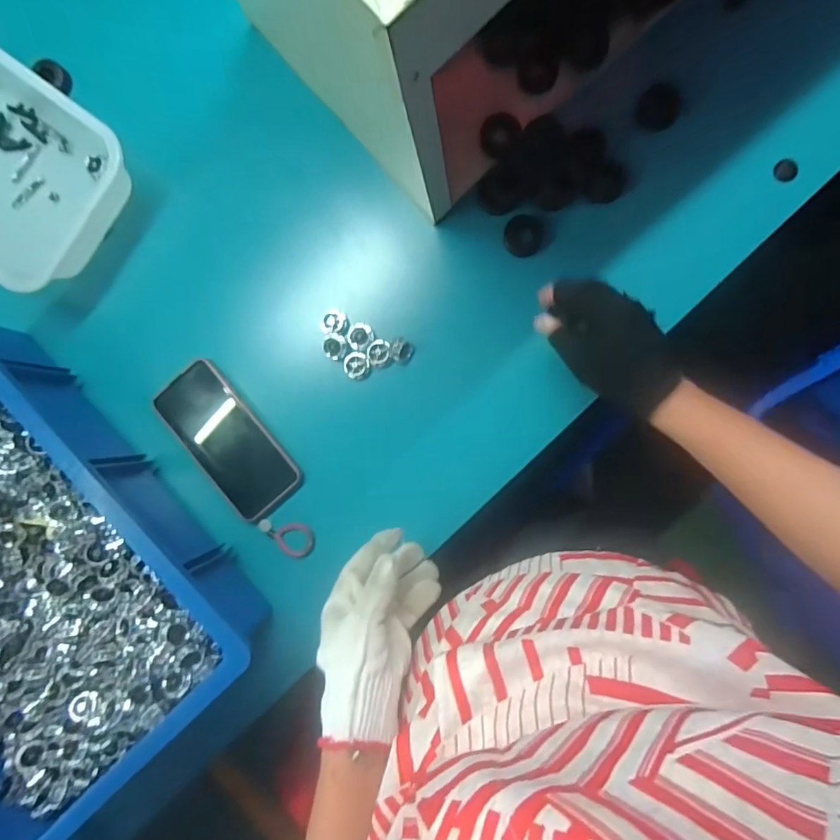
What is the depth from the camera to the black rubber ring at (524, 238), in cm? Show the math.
Opposite edges: (524, 213), (524, 258)
Actual size across the line of sight ≈ 4.4 cm
Apparent size = 258 - 213 = 45 px
Focal length ≈ 510 px
Distance = focal length × actual size / apparent size = 510 × 4.4 / 45 = 49.9 cm
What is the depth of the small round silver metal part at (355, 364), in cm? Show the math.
Opposite edges: (356, 351), (356, 380)
Actual size across the line of sight ≈ 3.0 cm
Apparent size = 380 - 351 = 29 px
Distance = focal length × actual size / apparent size = 510 × 3.0 / 29 = 52.8 cm
